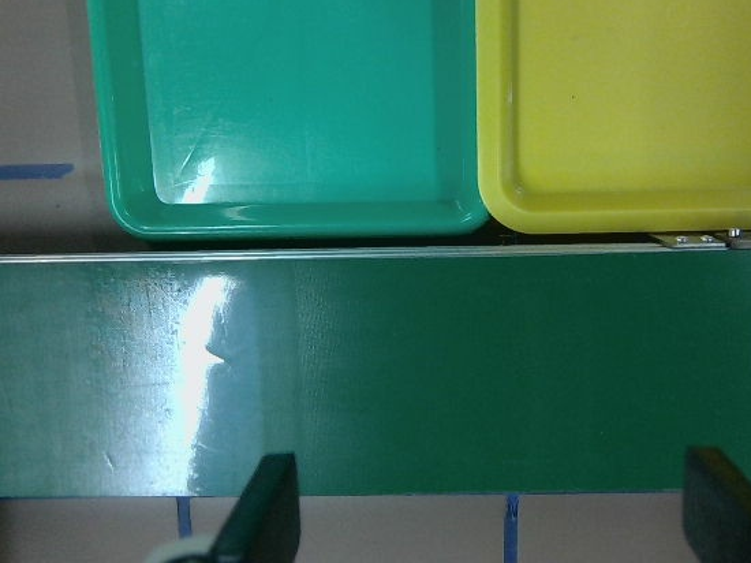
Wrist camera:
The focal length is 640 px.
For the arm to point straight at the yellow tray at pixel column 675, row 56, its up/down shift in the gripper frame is 14 centimetres up.
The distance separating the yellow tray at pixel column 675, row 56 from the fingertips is 34 centimetres.
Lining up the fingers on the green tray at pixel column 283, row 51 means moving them 12 centimetres left and 15 centimetres up.
